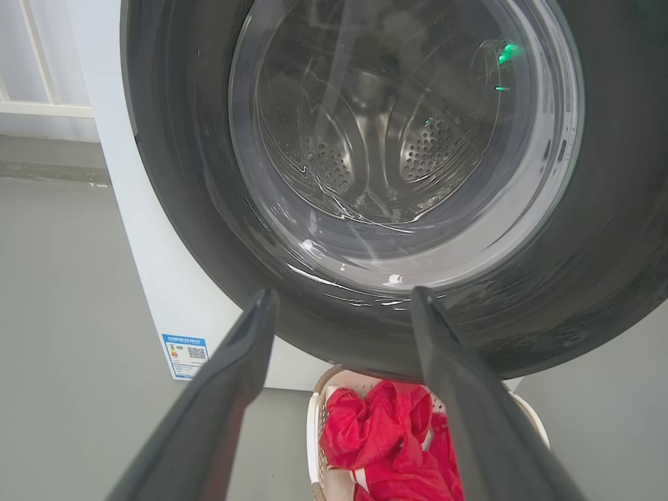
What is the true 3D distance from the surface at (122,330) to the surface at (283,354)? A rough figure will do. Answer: 392 mm
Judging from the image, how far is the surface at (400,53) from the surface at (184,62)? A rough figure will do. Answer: 199 mm
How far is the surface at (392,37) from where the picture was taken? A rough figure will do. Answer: 313 mm
